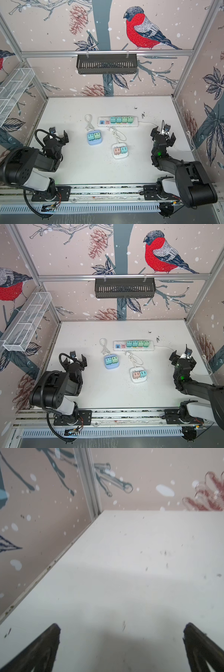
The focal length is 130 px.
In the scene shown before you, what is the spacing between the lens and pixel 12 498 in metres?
0.276

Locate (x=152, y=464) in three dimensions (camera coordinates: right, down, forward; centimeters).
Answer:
(13.2, -28.5, 38.6)

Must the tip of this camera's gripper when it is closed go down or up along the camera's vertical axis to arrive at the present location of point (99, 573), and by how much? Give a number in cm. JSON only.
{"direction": "up", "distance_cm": 2.3}

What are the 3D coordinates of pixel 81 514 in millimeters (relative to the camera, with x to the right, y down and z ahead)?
(-114, -163, 484)

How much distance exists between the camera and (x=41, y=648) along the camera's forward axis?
8.0 cm

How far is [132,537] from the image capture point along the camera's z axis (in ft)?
1.064

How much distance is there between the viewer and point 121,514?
44.1 centimetres

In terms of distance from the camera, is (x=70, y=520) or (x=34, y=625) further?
(x=70, y=520)

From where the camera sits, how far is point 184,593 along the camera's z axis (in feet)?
0.625

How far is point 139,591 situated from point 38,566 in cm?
27.9

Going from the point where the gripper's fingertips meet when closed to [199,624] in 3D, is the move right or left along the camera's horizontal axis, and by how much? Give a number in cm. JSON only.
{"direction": "right", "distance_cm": 10.8}

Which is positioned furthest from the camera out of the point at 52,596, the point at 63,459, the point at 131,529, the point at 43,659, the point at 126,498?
the point at 126,498

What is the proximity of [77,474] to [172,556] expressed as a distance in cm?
40.8

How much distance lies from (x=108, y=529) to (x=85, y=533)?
7.1cm

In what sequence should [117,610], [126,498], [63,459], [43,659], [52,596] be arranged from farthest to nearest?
[126,498], [63,459], [52,596], [117,610], [43,659]

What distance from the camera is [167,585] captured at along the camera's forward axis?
0.206 metres

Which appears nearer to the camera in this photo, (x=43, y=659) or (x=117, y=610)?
(x=43, y=659)

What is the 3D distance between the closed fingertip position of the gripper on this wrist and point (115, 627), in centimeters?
8.8

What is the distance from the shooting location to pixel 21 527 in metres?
0.299

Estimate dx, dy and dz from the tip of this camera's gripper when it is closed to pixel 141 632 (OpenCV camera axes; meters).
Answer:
(0.033, 0.039, 0.069)

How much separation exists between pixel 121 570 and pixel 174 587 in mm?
99

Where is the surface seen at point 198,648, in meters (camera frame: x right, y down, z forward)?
(0.054, 0.051, 0.075)

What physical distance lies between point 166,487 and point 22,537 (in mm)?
443

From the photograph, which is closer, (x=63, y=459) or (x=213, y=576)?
(x=213, y=576)

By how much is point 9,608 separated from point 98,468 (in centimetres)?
46.9

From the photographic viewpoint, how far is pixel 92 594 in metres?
0.220

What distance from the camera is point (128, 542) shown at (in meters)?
0.313
